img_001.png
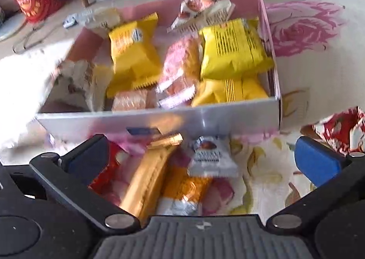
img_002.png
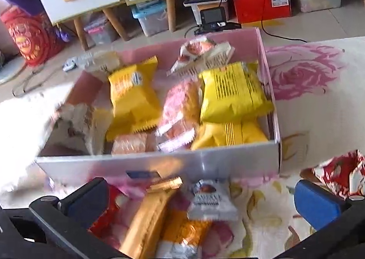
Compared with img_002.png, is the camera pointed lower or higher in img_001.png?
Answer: lower
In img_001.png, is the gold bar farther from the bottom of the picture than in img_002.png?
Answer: yes
